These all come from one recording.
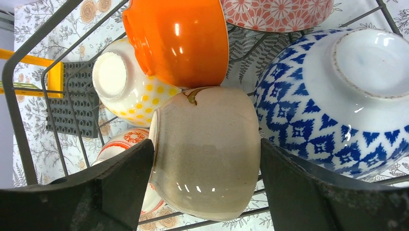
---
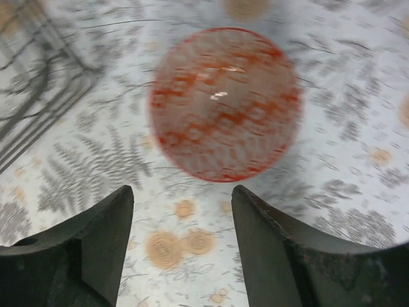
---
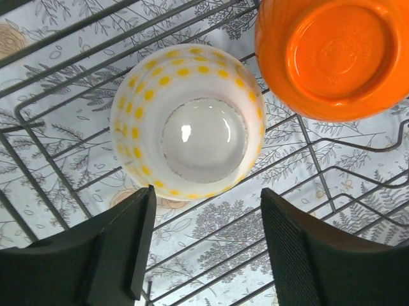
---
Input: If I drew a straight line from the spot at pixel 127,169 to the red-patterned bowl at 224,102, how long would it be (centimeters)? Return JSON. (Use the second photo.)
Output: {"answer_cm": 12.8}
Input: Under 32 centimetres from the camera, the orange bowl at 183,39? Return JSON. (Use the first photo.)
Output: {"answer": true}
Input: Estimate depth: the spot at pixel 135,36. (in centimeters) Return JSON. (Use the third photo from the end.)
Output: {"answer_cm": 15.8}
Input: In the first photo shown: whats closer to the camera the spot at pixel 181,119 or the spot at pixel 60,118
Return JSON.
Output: {"answer": "spot at pixel 181,119"}
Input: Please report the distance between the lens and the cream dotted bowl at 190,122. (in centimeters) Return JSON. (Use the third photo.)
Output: {"answer_cm": 15.0}
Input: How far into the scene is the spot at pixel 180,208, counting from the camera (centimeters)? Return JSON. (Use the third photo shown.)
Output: {"answer_cm": 25.5}
